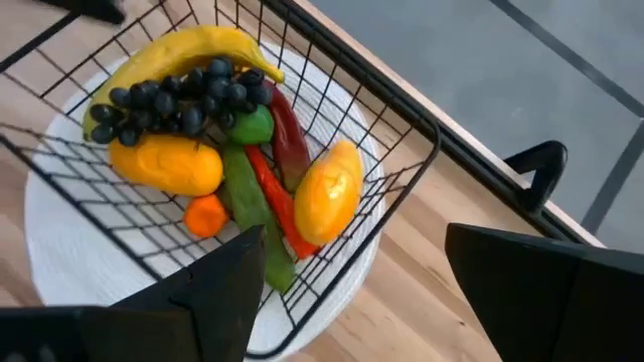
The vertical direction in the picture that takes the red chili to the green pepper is up.
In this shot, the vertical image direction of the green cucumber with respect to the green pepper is down.
